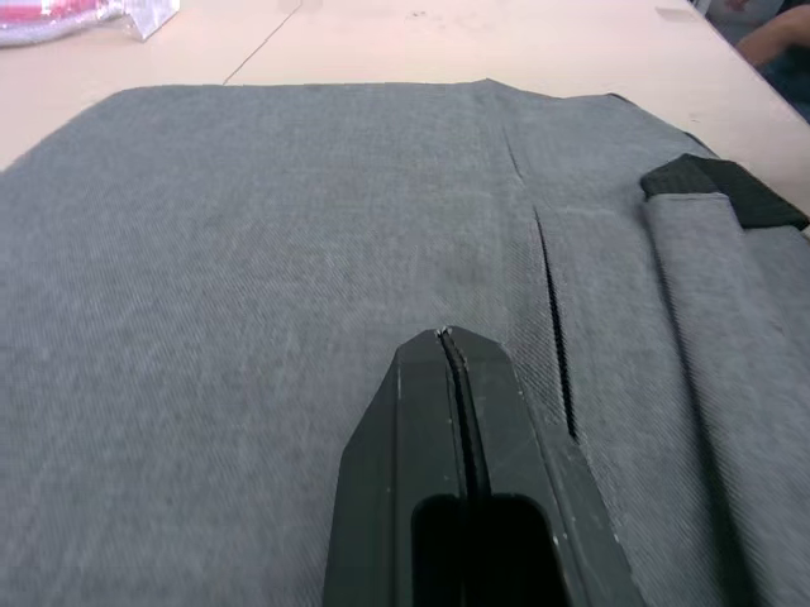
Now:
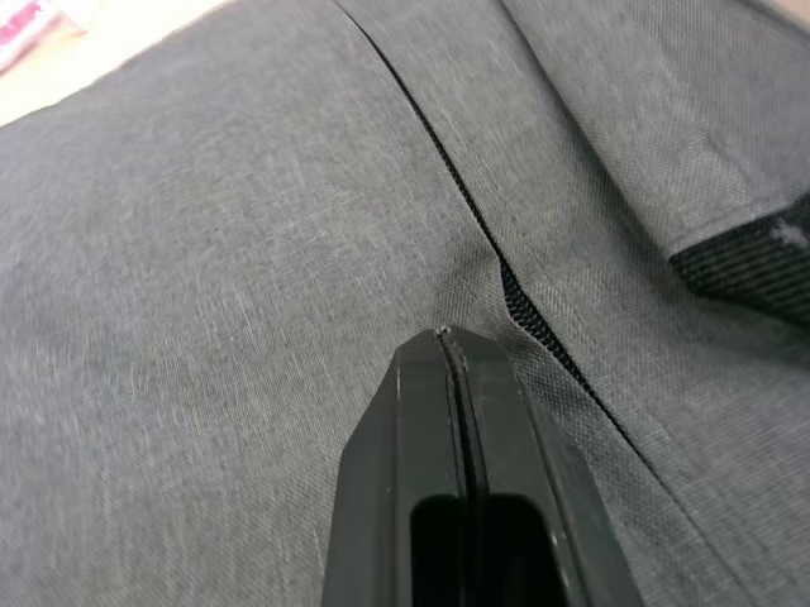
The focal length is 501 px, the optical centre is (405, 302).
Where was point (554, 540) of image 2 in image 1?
on the gripper
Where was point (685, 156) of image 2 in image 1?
out of view
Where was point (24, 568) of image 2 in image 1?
out of view
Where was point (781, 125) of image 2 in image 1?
out of view
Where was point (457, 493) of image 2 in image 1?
on the gripper
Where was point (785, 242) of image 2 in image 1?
out of view
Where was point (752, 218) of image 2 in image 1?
out of view
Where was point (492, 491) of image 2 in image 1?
on the gripper
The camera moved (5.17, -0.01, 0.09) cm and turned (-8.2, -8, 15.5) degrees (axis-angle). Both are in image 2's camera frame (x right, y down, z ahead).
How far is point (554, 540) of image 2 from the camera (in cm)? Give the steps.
Match in image 1: it moves with the camera, so can't triangulate
Depth by eye ≈ 5.3 cm
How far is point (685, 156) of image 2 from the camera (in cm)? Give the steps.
Match in image 1: out of view, so can't triangulate
Depth by eye ≈ 8.6 cm
